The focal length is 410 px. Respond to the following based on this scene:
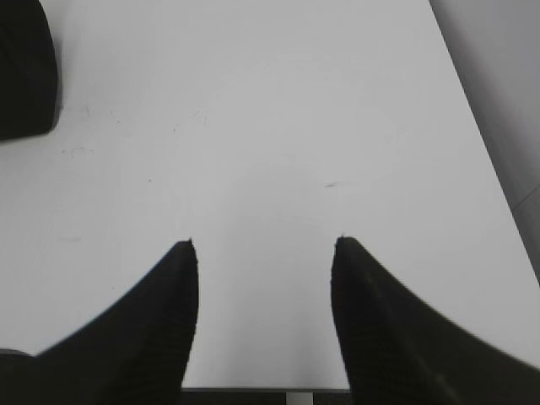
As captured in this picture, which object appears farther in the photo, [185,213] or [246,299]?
[185,213]

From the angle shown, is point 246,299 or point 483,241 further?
point 483,241

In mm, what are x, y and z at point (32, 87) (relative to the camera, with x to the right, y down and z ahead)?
(-222, -92, 387)

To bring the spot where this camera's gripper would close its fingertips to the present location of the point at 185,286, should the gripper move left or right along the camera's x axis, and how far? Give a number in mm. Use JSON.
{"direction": "left", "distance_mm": 20}

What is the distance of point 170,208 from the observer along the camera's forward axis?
37.7 centimetres

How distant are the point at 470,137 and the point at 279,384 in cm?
32.5

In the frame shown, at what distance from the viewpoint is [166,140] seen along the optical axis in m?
0.42

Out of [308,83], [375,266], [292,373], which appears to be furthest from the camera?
[308,83]

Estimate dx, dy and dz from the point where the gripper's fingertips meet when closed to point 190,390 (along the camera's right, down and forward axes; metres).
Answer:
(-0.058, 0.121, 0.180)

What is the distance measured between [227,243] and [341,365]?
13.4 cm

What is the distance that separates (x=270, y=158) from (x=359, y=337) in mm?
328

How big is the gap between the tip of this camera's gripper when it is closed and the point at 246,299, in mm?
227

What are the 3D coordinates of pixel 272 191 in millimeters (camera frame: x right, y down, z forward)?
(0, 5, 395)

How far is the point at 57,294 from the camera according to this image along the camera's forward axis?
0.33 m

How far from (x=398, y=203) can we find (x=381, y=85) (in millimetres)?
162

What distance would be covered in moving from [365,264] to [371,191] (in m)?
0.31

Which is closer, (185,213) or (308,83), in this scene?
(185,213)

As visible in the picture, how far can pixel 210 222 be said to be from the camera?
373 mm

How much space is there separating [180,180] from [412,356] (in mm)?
346

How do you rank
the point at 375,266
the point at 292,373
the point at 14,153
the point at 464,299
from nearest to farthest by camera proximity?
the point at 375,266 < the point at 292,373 < the point at 464,299 < the point at 14,153

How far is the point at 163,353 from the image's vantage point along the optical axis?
82 mm

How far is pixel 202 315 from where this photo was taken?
328 millimetres

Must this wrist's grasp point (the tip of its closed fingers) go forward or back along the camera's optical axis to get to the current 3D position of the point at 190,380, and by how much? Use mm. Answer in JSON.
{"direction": "forward", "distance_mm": 182}

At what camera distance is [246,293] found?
0.34 meters

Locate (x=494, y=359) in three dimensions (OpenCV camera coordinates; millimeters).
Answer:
(35, 27, 67)

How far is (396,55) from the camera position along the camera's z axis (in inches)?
20.49

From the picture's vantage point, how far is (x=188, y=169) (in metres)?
0.40
